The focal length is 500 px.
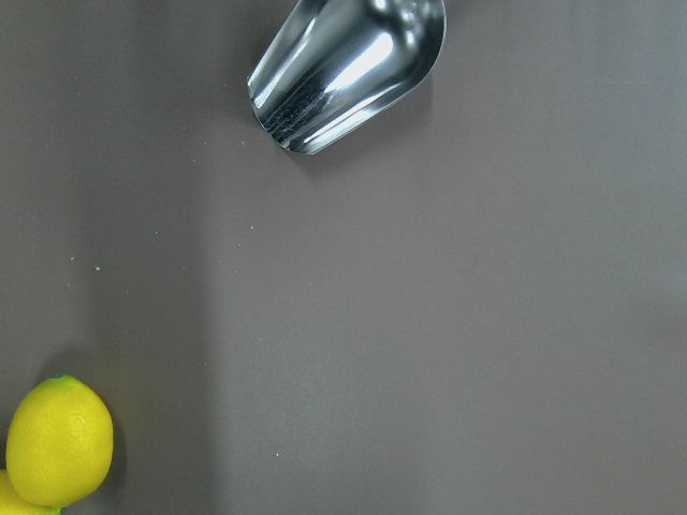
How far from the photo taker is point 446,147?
380 millimetres

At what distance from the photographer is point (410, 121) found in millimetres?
376

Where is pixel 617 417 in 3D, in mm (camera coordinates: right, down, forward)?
(226, 134, 410)

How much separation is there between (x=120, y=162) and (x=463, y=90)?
261mm

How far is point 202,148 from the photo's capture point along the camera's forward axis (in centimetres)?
36.8

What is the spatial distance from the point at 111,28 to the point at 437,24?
23.2 centimetres

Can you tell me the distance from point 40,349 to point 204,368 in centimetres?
12.3

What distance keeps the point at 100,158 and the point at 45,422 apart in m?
0.186

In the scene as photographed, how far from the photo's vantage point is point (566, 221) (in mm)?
391

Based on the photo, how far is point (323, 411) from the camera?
0.393 metres

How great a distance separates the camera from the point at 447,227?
0.386m

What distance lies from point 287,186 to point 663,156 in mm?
297

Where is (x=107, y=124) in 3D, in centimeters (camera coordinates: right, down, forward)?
(-17.3, -9.6, 36.2)

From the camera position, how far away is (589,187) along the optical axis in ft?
1.280

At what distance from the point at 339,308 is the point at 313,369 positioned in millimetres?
52

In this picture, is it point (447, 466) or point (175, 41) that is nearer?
point (175, 41)

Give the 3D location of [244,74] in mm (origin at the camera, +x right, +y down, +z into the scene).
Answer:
(-74, -134, 365)

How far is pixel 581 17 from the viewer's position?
0.377m

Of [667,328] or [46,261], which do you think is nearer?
[46,261]

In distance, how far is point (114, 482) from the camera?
1.270ft

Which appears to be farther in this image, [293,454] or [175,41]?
[293,454]
